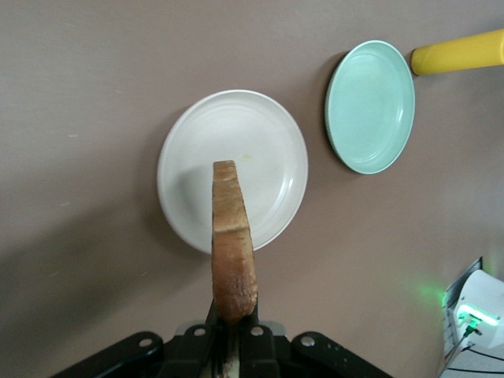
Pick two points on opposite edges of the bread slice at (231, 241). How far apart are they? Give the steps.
Real size ≈ 1.7 cm
Edge pixels: (212, 243), (251, 241)
Apparent size = √((251 − 212)² + (243 − 241)²) = 39 px
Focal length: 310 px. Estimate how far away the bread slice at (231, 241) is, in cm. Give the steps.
Depth = focal length × real size / apparent size = 310 × 1.7 / 39 = 13.5 cm
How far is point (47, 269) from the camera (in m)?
0.301
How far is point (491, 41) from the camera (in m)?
0.438
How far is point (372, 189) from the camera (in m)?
0.548
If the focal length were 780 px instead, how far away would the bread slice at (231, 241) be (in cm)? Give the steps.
Depth = focal length × real size / apparent size = 780 × 1.7 / 39 = 34.0 cm
